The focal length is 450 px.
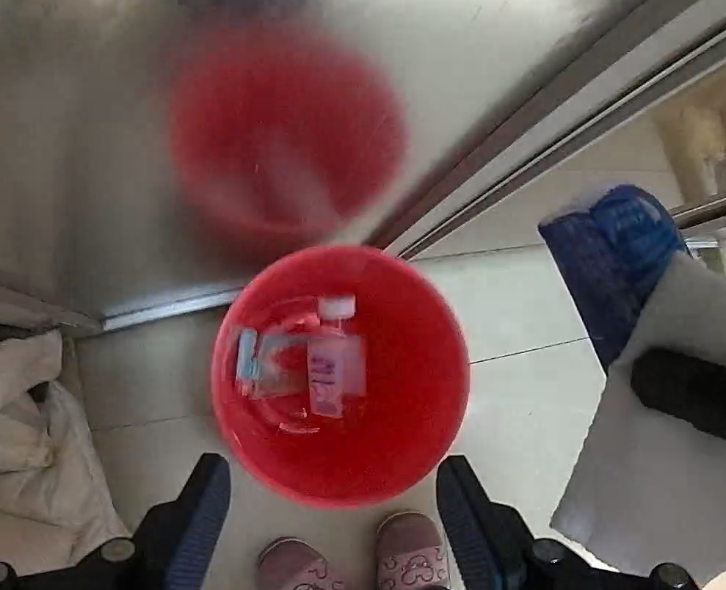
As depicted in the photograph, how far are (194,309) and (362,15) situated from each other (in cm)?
40.5

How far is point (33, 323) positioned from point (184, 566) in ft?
1.08

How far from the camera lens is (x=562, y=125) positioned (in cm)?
19.5

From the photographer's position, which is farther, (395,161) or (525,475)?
(525,475)

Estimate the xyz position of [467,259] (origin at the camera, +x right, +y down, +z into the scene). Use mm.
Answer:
(133, -47, 557)

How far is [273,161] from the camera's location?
205mm

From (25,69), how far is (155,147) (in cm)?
7.4

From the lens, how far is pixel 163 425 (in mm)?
441

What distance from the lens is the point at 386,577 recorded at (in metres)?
0.45

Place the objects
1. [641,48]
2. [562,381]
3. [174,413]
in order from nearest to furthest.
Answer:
[641,48], [174,413], [562,381]

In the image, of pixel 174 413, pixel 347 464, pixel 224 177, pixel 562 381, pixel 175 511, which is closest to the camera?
pixel 175 511

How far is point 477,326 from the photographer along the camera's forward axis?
1.797 ft

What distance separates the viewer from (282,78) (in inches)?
5.48

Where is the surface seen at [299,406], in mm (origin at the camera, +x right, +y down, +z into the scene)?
(-60, 105, 412)

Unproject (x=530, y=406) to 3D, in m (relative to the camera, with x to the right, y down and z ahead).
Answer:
(0.224, 0.142, 0.552)

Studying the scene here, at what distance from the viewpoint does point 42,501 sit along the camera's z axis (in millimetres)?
273

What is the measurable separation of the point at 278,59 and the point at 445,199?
0.19m

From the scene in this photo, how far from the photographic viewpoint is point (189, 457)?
0.44m

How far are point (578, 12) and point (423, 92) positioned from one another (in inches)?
2.83

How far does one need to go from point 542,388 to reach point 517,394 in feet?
0.14

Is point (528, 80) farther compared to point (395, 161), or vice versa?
point (395, 161)

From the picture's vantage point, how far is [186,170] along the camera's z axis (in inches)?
7.39

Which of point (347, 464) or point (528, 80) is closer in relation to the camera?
point (528, 80)
